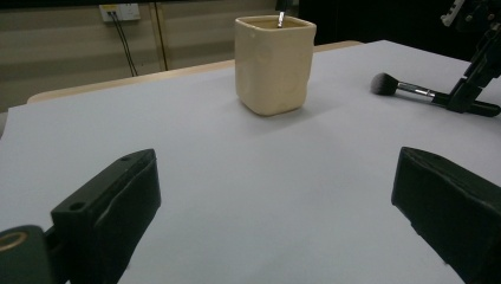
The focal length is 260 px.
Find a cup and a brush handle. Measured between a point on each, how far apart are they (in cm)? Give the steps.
Cup: at (273, 50), depth ≈ 28.1 cm
Brush handle: at (482, 109), depth ≈ 34.9 cm
Gap in the image plane ≈ 29.8 cm
Depth gap = 34.9 - 28.1 = 6.8 cm
Straight-line distance = √(gap in the image plane² + depth gap²) = √(29.8² + 6.8²) = 30.6 cm
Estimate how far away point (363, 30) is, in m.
1.334
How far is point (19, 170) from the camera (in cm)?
24.8
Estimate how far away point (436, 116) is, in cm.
34.8
